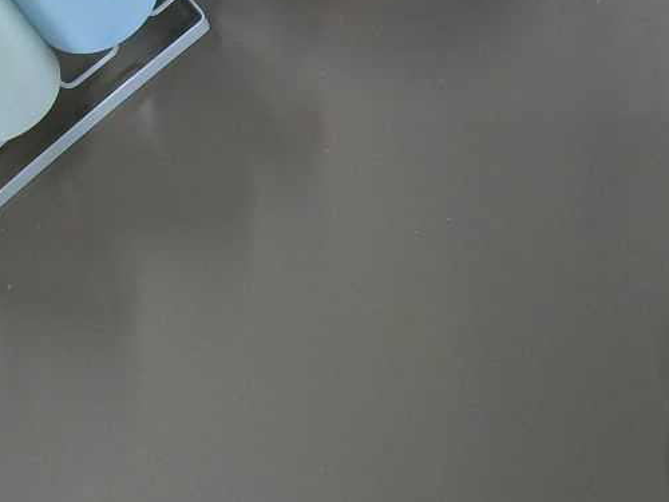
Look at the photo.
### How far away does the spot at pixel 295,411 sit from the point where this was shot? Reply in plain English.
The camera is 15.3 inches from the spot at pixel 295,411.

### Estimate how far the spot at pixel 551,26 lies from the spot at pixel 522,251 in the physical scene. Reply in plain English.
Around 5.9 inches, point to point.

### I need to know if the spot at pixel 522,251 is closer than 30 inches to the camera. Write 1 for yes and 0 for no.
1

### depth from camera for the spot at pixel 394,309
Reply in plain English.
Roughly 15.4 inches from the viewpoint.

